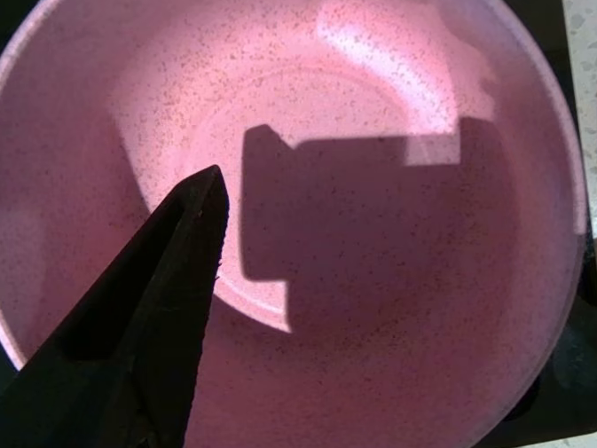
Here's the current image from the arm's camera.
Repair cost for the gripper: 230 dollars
(1) At what distance from the camera does the pink bowl located at (318, 62) appear? Roughly is fine. Don't use digits.
Solution: fifteen centimetres
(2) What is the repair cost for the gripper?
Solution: The repair cost for the gripper is 230 dollars.
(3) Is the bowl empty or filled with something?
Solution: Empty
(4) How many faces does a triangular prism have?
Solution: A triangular prism has five faces.
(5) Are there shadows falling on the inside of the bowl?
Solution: Yes, dark shadows fall across the inside of the bowl.
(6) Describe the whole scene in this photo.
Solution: A round, speckled container is seen from above, with bright light and sharp-edged dark shadows falling across its inside. A black pointed gripper finger reaches in from the lower left. Dark areas and bits of a pale speckled surface show around the edges.
